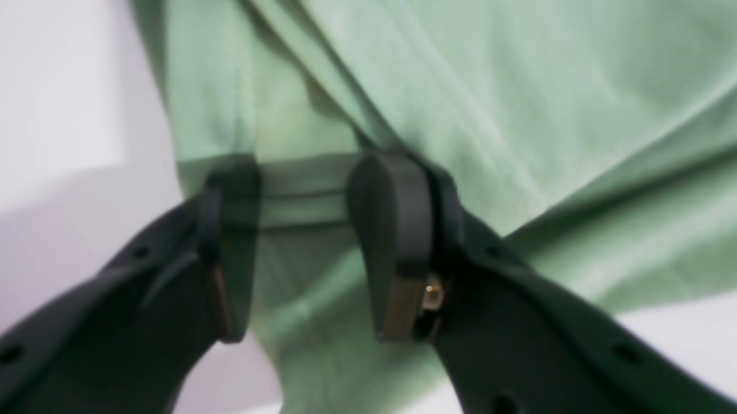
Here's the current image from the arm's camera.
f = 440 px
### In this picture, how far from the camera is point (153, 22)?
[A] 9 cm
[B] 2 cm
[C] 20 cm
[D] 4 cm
[A] 9 cm

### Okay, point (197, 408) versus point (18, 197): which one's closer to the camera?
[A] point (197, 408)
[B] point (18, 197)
[B] point (18, 197)

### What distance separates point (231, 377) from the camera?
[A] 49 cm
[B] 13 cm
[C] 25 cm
[B] 13 cm

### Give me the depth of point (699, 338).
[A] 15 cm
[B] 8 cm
[A] 15 cm

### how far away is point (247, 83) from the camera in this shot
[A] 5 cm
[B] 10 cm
[B] 10 cm

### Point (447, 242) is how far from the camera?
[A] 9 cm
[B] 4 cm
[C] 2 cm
[A] 9 cm

